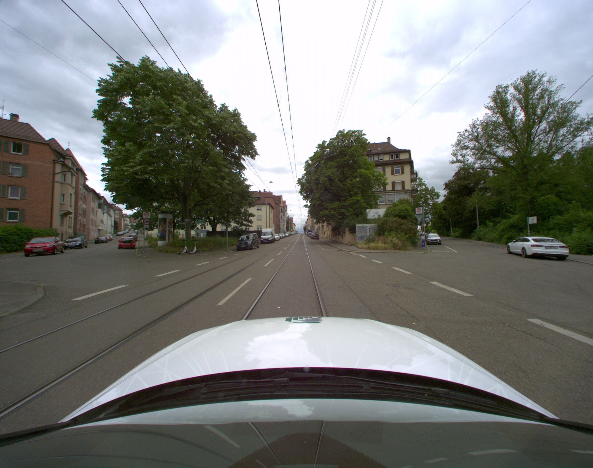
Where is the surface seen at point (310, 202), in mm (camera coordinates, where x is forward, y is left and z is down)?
(37839, -1671, -5152)

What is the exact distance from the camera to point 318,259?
44.9ft

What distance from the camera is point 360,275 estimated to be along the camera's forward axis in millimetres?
8140

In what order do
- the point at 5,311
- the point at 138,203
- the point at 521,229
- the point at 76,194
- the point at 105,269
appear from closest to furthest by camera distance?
the point at 5,311 < the point at 105,269 < the point at 138,203 < the point at 521,229 < the point at 76,194

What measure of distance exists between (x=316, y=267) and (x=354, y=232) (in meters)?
19.4

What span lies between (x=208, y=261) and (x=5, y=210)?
3687cm

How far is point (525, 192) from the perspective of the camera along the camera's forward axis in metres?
24.3

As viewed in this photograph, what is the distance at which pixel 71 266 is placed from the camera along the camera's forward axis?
39.2 ft

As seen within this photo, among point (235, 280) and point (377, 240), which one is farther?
point (377, 240)

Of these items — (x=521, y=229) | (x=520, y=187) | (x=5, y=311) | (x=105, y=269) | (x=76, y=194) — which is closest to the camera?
(x=5, y=311)

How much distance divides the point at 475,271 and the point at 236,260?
12212 millimetres

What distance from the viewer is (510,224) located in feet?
98.3

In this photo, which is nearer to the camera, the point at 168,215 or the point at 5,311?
the point at 5,311

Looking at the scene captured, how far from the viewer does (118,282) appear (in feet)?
25.0

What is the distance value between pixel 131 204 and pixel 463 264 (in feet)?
79.2

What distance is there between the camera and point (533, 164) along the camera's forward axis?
76.9 ft

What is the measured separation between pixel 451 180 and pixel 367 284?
56525 millimetres

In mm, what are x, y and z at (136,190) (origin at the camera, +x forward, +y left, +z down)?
(19971, 14774, -3787)

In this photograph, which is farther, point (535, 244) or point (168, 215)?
point (168, 215)

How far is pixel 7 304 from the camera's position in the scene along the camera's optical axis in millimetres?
5155

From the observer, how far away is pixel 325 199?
3208 centimetres

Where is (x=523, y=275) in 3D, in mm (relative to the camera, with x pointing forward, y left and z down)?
(8168, -8216, 1540)

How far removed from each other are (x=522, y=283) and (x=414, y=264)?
4.33 metres
